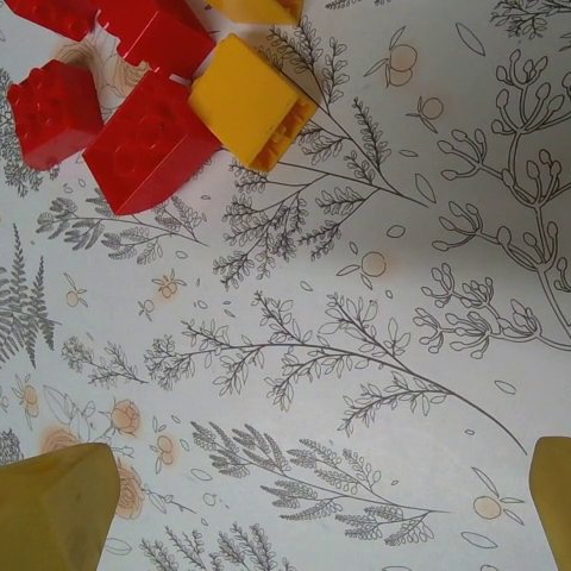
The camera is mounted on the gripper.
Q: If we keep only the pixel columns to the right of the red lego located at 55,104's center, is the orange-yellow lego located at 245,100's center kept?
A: Yes.
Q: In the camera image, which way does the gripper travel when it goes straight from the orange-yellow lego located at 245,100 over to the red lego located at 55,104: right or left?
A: Left.
